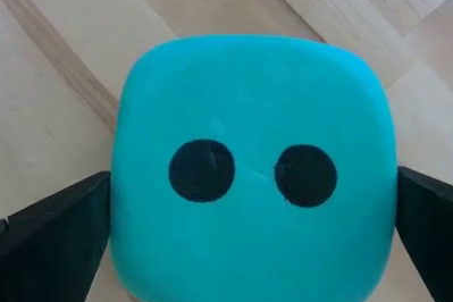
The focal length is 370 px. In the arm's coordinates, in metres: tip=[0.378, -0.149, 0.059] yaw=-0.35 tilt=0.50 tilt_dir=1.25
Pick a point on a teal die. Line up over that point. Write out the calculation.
Teal die: at (253, 170)
Going straight down, the gripper lands at: (260, 190)
Error right in the picture ≈ -0.002 m
Error up in the picture ≈ 0.006 m
Picture right, in the arm's axes = (cos(yaw), sin(yaw)) = (cos(-0.35), sin(-0.35)) = (0.939, -0.343)
Picture up, in the arm's axes = (-sin(yaw), cos(yaw)) = (0.343, 0.939)
Move = error right × picture right + error up × picture up = -0.002 × (0.939, -0.343) + 0.006 × (0.343, 0.939) = (0.000, 0.006) m
Target = tip + move = (0.378, -0.149) + (0.000, 0.006) = (0.378, -0.143) m
Length of the move = √(0.000² + 0.006²) = 0.006 m
Lined up to begin with (within 0.02 m)? 0.006 < 0.02, so yes
